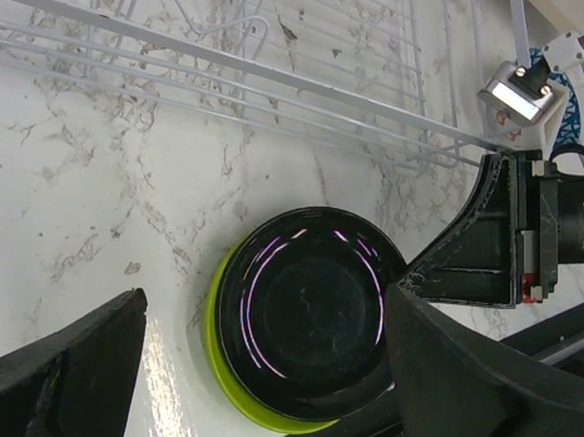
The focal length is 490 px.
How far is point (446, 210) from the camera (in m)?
0.485
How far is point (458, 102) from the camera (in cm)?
52.7
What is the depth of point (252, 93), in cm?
39.2
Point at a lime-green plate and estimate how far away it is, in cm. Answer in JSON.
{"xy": [271, 420], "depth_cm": 32.4}
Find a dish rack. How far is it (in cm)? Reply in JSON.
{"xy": [288, 36], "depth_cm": 42.2}
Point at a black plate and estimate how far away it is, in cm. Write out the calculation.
Pixel: (300, 309)
Edge pixels: (294, 417), (320, 209)
Apparent span = √((320 - 294)² + (417 - 209)²) = 210 px
True span ≈ 14.5 cm
Distance = focal length · true span / apparent span = 490 · 14.5 / 210 = 33.8 cm
